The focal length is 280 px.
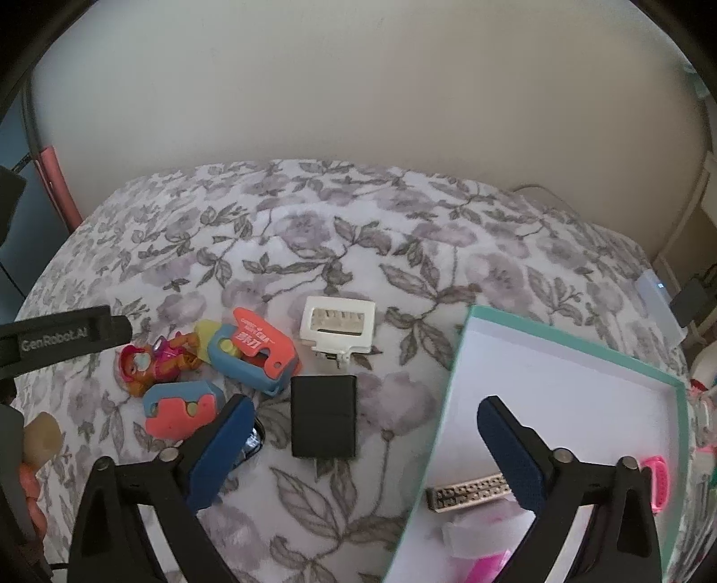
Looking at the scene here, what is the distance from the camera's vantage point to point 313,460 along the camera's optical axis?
0.529 ft

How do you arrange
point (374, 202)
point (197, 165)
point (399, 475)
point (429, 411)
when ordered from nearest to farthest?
1. point (399, 475)
2. point (429, 411)
3. point (374, 202)
4. point (197, 165)

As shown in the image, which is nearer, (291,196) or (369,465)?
(369,465)

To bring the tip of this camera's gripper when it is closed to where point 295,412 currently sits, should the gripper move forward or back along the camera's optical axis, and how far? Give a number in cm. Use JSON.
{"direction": "forward", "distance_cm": 2.5}

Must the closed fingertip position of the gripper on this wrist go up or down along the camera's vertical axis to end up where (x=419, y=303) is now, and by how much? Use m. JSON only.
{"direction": "up", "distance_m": 0.047}

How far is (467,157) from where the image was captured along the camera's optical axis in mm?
362

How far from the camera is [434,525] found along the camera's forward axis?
0.432 ft

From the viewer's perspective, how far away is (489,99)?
0.277 m

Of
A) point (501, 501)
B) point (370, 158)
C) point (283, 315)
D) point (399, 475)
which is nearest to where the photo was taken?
point (501, 501)

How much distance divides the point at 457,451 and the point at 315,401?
0.324 ft

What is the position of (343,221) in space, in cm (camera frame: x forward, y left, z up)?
(29.5, 2.2, 10.5)

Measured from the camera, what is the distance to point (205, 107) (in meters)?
0.369

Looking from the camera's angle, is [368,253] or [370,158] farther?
[370,158]

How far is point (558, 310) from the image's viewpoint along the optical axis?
0.225m

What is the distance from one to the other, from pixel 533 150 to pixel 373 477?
1.544 ft

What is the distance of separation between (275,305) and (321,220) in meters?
0.120

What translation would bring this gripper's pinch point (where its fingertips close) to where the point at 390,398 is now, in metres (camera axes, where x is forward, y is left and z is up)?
(0.057, -0.018, -0.021)

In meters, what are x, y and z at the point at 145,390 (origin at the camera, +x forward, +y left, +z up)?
(0.167, 0.177, -0.060)

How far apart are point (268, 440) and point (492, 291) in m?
0.227

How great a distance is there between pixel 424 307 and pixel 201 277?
22.9 cm

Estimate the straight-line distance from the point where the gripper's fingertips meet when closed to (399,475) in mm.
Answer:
74

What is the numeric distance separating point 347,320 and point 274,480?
12.3cm

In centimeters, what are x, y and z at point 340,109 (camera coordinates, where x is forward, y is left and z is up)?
(35.2, 3.6, 33.1)

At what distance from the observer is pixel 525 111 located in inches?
10.59

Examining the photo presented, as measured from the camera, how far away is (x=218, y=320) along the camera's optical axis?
8.90 inches

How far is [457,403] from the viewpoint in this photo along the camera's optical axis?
0.179 meters

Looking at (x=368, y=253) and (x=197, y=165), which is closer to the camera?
(x=368, y=253)
